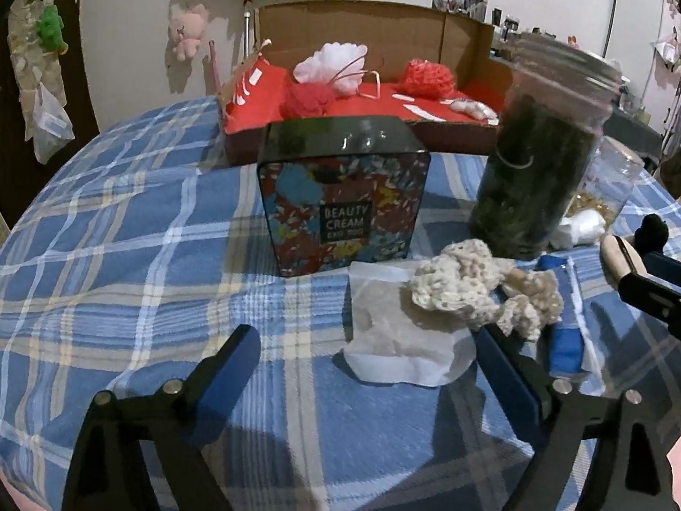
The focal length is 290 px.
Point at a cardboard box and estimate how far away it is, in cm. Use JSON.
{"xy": [466, 39], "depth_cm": 36.2}
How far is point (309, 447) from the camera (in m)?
0.086
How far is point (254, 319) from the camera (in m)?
0.121
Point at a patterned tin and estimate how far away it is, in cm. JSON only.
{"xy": [344, 203], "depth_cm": 11.7}
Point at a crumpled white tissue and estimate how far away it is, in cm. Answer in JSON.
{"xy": [394, 335], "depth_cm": 10.9}
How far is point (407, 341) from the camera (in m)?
0.108
